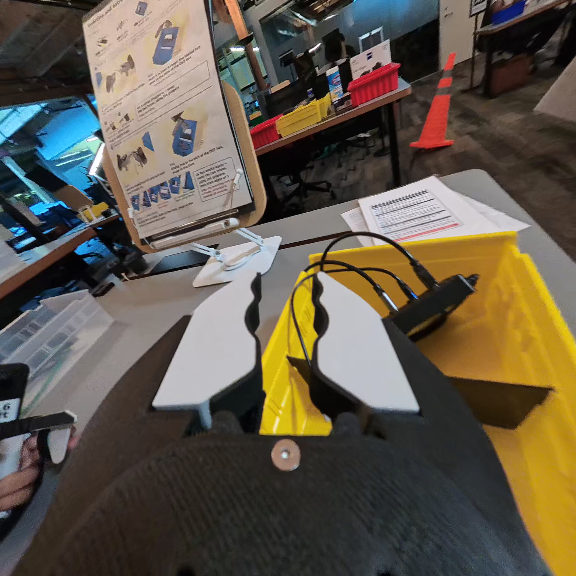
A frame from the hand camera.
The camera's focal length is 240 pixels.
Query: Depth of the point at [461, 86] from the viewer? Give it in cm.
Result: 393.2 cm
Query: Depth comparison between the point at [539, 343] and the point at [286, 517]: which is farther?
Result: The point at [539, 343]
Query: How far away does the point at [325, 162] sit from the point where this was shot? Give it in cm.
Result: 357.5 cm
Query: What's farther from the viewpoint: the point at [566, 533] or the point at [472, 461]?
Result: The point at [566, 533]
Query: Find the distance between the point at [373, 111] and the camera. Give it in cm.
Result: 142.7 cm
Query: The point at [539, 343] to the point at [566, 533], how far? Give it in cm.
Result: 11.0 cm
